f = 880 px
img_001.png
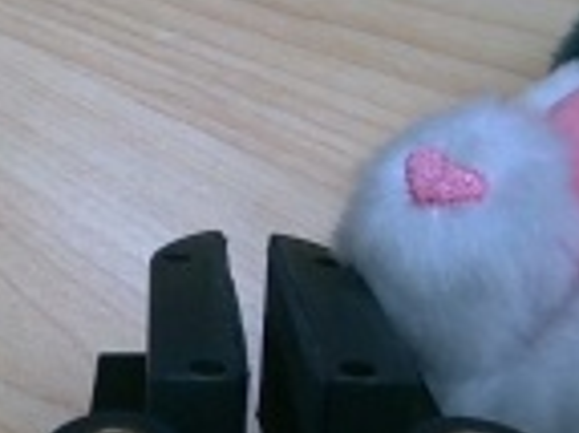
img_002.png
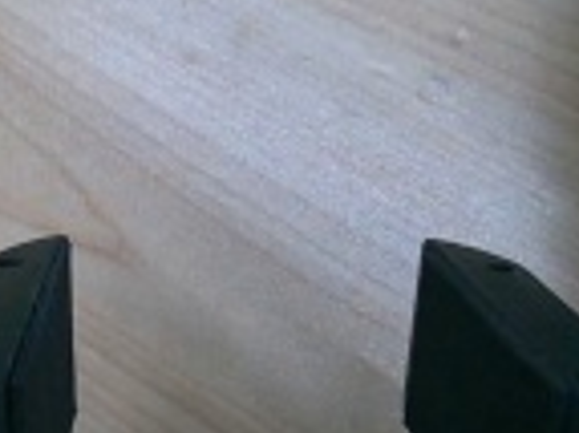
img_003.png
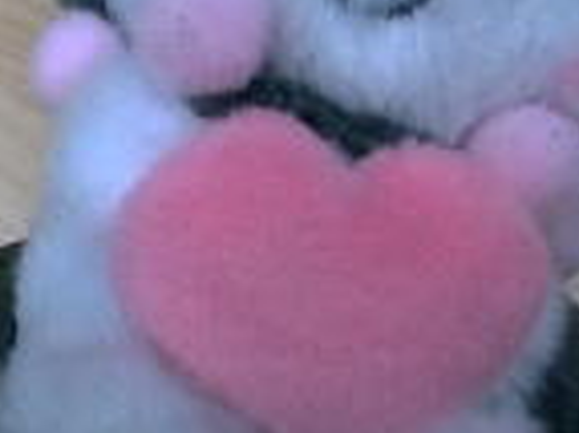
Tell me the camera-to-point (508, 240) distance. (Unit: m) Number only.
0.067
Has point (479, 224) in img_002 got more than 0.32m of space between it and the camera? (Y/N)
N
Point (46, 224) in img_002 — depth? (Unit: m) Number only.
0.128
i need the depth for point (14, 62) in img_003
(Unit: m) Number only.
0.194
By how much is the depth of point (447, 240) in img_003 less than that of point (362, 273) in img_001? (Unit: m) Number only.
0.027
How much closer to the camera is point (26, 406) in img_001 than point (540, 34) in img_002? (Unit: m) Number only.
0.023
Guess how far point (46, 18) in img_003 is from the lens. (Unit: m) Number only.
0.195
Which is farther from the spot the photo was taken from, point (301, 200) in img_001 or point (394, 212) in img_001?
point (301, 200) in img_001
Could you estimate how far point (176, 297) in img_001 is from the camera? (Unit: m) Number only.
0.088
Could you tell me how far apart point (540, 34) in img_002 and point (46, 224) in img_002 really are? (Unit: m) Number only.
0.080
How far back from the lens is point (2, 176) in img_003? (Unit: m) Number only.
0.190
